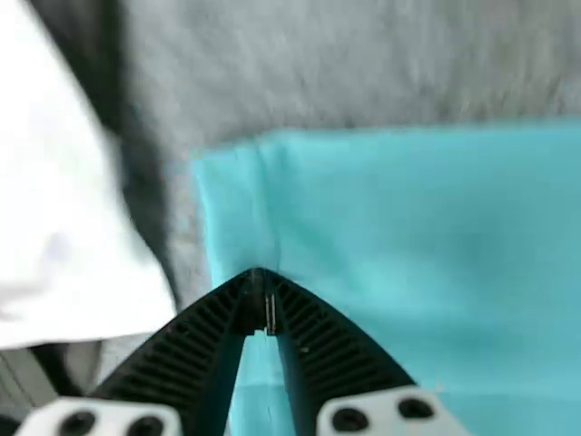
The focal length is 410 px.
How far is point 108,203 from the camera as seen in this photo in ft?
0.421

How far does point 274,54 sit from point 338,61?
0.059ft

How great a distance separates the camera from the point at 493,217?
126 mm

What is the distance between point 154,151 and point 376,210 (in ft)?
0.234

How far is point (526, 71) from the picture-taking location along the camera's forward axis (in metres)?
0.118

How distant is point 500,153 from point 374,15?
0.053m

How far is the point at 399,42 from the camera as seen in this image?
4.54 inches

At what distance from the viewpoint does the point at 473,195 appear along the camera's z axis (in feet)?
0.409

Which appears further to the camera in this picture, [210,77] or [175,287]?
[175,287]

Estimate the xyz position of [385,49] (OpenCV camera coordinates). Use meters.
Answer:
(0.030, -0.046, 0.116)

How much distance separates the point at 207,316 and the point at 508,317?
97 mm

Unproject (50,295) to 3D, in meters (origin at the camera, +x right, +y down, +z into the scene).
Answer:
(-0.076, 0.027, 0.139)

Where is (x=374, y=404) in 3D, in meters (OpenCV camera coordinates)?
(0.017, 0.035, 0.075)

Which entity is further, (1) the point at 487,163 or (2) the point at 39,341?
(2) the point at 39,341

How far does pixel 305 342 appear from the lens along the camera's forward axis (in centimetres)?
9.8

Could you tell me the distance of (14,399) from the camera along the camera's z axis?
0.148 metres

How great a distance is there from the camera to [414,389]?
0.079m

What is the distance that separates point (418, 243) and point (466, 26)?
0.064 m

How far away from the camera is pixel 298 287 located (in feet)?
0.398

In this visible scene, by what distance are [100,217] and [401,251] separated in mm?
96

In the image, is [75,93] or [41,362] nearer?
[75,93]
